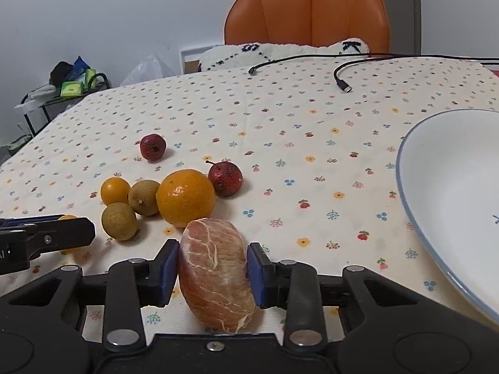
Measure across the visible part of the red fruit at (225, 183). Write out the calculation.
True size: about 2.7 cm
Endpoints: (225, 160), (225, 198)
Size in the image = 198 - 160 = 38 px
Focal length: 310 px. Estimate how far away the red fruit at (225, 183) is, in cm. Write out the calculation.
Distance = focal length * true size / size in the image = 310 * 2.7 / 38 = 22.0 cm
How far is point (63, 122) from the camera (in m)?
0.45
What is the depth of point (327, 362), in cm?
4.9
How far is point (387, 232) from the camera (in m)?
0.17
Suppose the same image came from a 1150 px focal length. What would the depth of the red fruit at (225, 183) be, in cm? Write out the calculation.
Distance = focal length * true size / size in the image = 1150 * 2.7 / 38 = 81.7 cm
